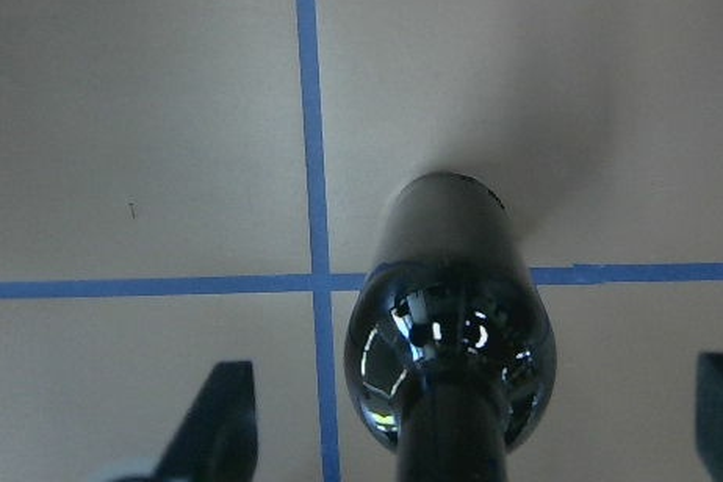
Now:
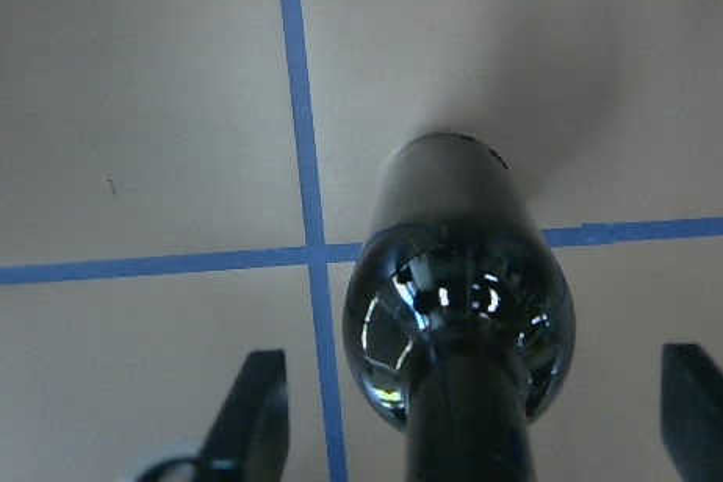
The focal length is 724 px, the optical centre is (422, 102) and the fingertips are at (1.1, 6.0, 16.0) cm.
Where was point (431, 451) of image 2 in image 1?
[417, 472]
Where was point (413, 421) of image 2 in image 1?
[404, 444]
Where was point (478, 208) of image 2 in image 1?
[472, 249]
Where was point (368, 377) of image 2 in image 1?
[365, 402]
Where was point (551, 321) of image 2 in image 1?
[534, 357]
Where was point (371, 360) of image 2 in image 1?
[368, 386]
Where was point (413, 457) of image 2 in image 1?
[402, 477]
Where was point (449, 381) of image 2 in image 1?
[438, 408]
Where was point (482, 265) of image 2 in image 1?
[473, 303]
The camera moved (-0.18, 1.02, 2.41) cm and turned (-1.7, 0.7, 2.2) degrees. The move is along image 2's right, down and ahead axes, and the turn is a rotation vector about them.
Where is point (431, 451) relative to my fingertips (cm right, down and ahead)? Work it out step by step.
Match in image 1: (417, 472)
Lens distortion: small
Without the rotation = (417, 472) rotated by (1.7, -0.7, -2.2) degrees = (422, 445)
Parallax in x = 422 - 431 = -9 px, too small to triangulate
Estimated depth ≈ 15.4 cm
Right of the camera = (x - centre x) * depth / focal length = (431 - 422) * 15.4 / 724 = 0.2 cm
Down from the camera = (y - centre y) * depth / focal length = (451 - 102) * 15.4 / 724 = 7.4 cm
From the fingertips = (right, down, depth) - fingertips = (0.2, 7.4, 15.4) - (1.1, 6.0, 16.0) = (-0.9, 1.4, -0.6) cm
Between the fingers? maybe
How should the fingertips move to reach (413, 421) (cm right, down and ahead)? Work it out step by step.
Match in image 1: (404, 444)
Lens distortion: small
Without the rotation = (404, 444) rotated by (1.7, -0.7, -2.2) degrees = (408, 419)
Parallax in x = 408 - 413 = -5 px, too small to triangulate
Estimated depth ≈ 17.2 cm
Right of the camera = (x - centre x) * depth / focal length = (413 - 422) * 17.2 / 724 = -0.2 cm
Down from the camera = (y - centre y) * depth / focal length = (421 - 102) * 17.2 / 724 = 7.6 cm
From the fingertips = (right, down, depth) - fingertips = (-0.2, 7.6, 17.2) - (1.1, 6.0, 16.0) = (-1.3, 1.6, 1.2) cm
Between the fingers? maybe
